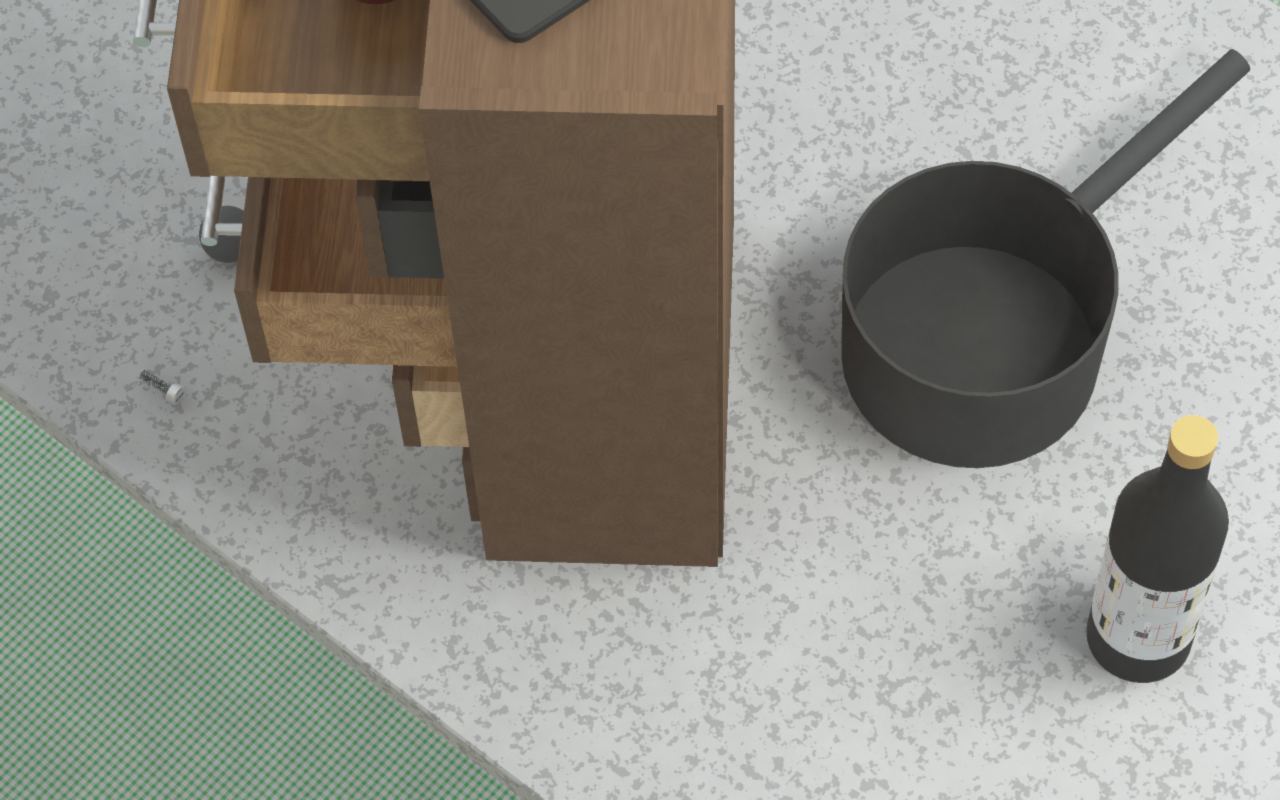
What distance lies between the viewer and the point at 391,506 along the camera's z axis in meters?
2.320

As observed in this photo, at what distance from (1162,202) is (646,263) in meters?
0.654

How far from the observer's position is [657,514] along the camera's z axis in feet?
7.282

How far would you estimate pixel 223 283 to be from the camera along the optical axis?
7.930 ft

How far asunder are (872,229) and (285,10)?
0.553 m

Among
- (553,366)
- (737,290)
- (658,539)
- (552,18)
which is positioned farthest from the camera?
(737,290)

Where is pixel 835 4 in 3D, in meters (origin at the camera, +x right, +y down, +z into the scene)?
(0.158, -0.320, 2.533)

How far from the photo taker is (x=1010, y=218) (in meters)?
2.370

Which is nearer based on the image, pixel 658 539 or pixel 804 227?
pixel 658 539

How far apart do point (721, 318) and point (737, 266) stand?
0.426m

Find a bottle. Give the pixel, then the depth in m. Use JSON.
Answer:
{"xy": [1159, 560], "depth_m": 2.073}

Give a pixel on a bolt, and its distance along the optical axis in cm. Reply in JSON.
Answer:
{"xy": [170, 391], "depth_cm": 235.5}

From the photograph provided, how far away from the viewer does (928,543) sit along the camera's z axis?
229.5 cm

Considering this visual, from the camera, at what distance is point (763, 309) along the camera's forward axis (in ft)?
7.857

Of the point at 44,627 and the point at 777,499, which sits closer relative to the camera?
the point at 777,499

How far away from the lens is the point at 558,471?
7.115 feet

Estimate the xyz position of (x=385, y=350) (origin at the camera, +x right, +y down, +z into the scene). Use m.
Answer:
(-0.169, -0.033, 2.082)

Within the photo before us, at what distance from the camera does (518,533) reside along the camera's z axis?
225.5 centimetres

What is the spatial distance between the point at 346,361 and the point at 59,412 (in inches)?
14.28
